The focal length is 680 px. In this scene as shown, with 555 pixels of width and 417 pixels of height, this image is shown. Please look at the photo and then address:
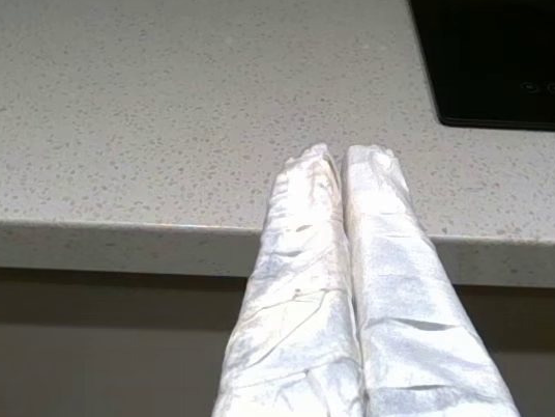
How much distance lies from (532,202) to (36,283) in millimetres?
316

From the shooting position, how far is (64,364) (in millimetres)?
500

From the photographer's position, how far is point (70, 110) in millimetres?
453

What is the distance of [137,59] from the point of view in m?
0.502

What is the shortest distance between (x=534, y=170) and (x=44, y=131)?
0.315 metres

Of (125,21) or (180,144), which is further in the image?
(125,21)

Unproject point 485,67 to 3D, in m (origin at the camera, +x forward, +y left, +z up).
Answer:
(0.502, -0.154, 0.105)

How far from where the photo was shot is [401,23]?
558 mm

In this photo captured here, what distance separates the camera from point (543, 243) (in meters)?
0.380

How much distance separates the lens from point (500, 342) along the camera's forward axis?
0.469 meters

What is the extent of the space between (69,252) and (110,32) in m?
0.216

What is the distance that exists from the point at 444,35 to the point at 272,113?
0.175 meters

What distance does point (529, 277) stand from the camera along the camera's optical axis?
0.396 m

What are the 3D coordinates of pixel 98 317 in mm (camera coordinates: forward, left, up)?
(459, 123, -75)

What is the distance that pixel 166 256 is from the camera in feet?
1.278

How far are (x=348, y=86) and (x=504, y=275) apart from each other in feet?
0.574

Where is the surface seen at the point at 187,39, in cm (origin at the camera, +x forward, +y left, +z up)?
(52.5, 7.0, 13.1)

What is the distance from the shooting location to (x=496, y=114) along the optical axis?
458 millimetres

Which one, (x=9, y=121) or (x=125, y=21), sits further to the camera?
(x=125, y=21)

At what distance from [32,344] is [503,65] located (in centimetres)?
40.4

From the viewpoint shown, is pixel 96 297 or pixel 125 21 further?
pixel 125 21
